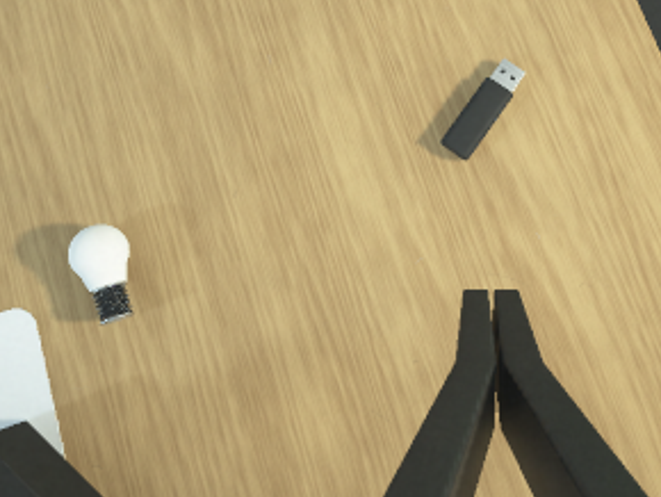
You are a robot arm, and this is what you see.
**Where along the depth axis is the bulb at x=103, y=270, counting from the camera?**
approx. 12 in

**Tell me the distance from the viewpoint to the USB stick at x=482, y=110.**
approx. 11 in

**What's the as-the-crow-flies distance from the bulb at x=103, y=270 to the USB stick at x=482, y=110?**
approx. 7 in

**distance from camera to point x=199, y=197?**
approx. 12 in

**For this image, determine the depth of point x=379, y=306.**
approx. 12 in

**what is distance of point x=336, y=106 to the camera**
approx. 12 in

